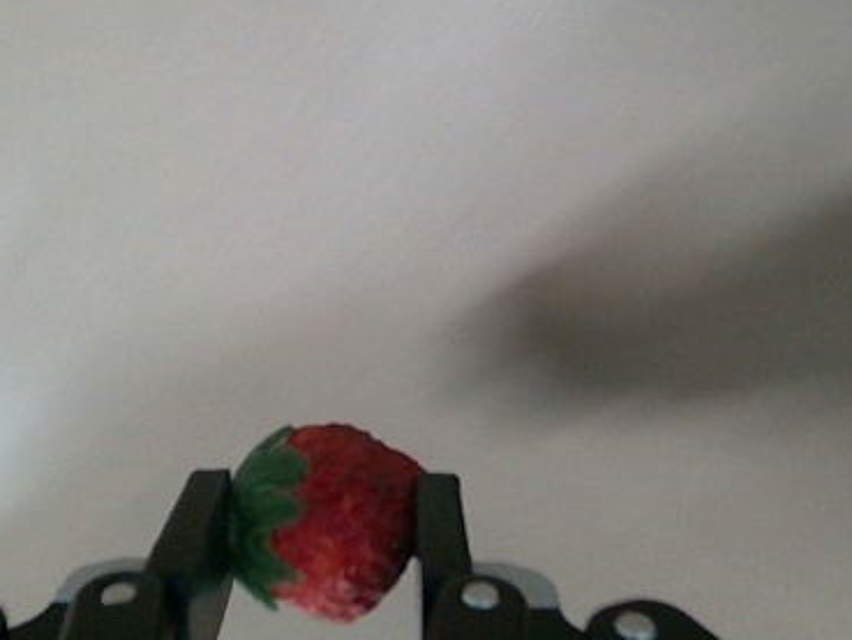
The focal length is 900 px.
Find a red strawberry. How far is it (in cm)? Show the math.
Position in the image: (322, 532)
Opposite edges: (314, 616), (332, 423)
Apparent size = √((332 - 314)² + (616 - 423)²) = 194 px
True size ≈ 3.1 cm
Distance from the camera = focal length · true size / apparent size = 900 · 3.1 / 194 = 14.4 cm
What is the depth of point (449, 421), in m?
0.220
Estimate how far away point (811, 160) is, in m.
0.169
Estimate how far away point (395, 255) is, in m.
0.212
